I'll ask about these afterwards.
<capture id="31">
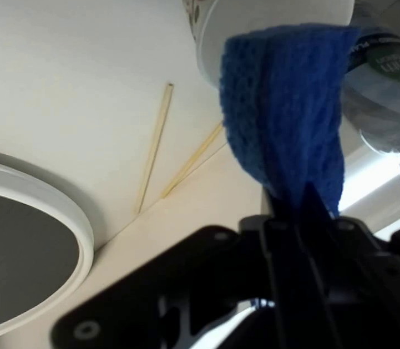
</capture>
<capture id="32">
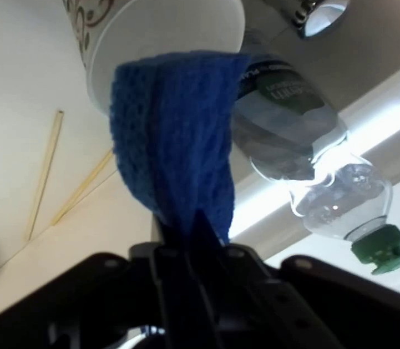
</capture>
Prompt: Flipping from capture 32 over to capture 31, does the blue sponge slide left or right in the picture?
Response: Right

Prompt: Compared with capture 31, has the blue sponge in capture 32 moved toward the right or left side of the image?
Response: Left

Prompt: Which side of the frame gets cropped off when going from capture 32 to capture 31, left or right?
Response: Right

